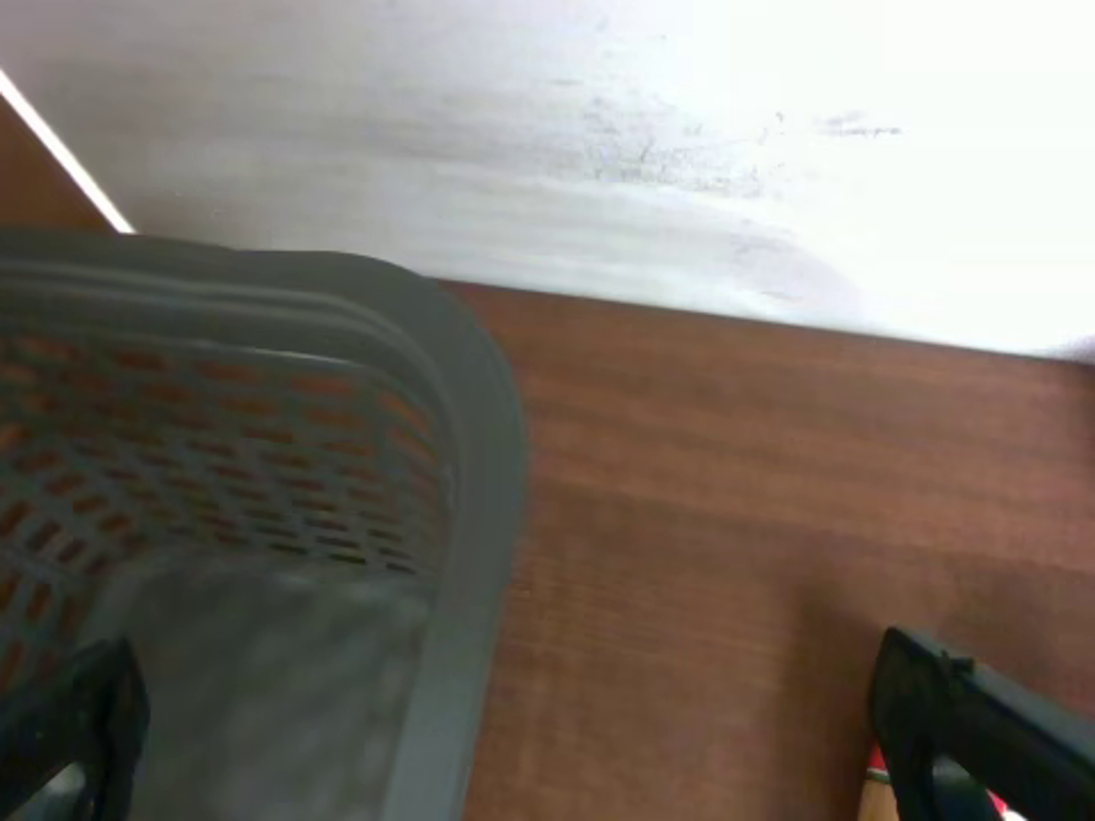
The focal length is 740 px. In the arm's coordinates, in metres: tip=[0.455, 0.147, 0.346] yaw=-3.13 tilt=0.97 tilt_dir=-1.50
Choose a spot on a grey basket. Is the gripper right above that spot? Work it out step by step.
Grey basket: at (464, 457)
Spot straight below the gripper: (562, 791)
Offset right in the image: about -0.018 m
Offset up in the image: about 0.066 m
Image right, in the arm's axes = (cos(yaw), sin(yaw)) = (cos(-3.13), sin(-3.13)) = (-1.000, -0.012)
Image up, in the arm's axes = (-sin(yaw), cos(yaw)) = (0.012, -1.000)
Move = offset right * image right + offset up * image up = -0.018 * (-1.000, -0.012) + 0.066 * (0.012, -1.000) = (0.019, -0.066) m
Target = tip + move = (0.455, 0.147) + (0.019, -0.066) = (0.474, 0.081) m
Distance to move = sqrt(0.019^2 + (-0.066)^2) = 0.069 m
Lined up (within 0.02 m)? 0.069 >= 0.02, so no
